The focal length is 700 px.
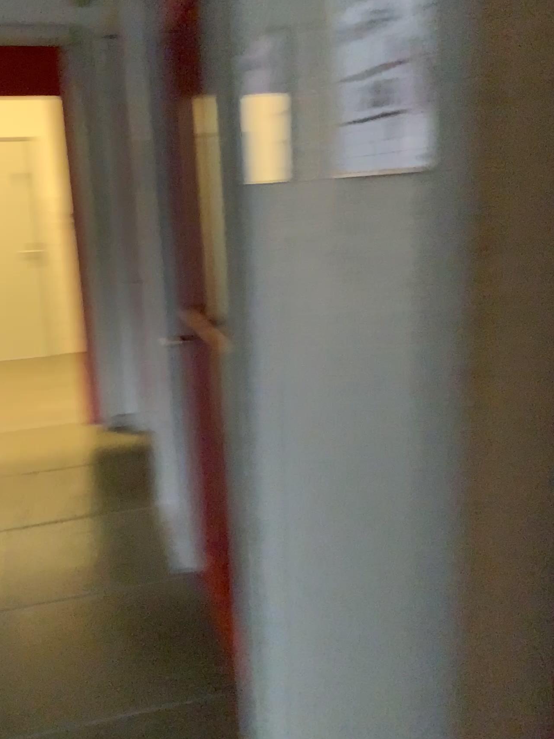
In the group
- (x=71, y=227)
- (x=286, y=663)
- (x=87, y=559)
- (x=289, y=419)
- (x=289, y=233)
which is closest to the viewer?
(x=289, y=233)

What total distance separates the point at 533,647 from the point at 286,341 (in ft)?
1.61

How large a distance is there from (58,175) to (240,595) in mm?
3554

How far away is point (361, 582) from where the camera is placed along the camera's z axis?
0.80 metres

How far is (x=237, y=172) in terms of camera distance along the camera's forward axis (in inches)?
42.1

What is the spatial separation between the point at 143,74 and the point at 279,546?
166 cm

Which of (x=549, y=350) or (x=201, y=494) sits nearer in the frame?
(x=549, y=350)

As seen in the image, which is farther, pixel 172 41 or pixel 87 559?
pixel 87 559

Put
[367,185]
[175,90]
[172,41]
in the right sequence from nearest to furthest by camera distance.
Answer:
[367,185], [172,41], [175,90]

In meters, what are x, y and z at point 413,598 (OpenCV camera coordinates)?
(0.13, 0.22, 0.67)

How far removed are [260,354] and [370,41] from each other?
1.70 feet

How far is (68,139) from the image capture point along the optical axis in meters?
4.16

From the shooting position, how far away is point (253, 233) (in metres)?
1.04

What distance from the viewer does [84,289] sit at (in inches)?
171

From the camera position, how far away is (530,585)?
2.02ft

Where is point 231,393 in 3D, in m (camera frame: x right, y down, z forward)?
(-0.08, 0.04, 1.26)

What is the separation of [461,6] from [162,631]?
227 cm

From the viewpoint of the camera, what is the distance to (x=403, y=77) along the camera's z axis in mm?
629

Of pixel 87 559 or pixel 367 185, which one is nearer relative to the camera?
pixel 367 185

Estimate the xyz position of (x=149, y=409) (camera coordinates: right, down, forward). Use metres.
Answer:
(-0.50, 0.16, 2.71)

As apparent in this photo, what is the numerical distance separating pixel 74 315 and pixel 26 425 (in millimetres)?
833

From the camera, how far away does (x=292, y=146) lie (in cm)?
85

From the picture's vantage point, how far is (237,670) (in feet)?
4.88
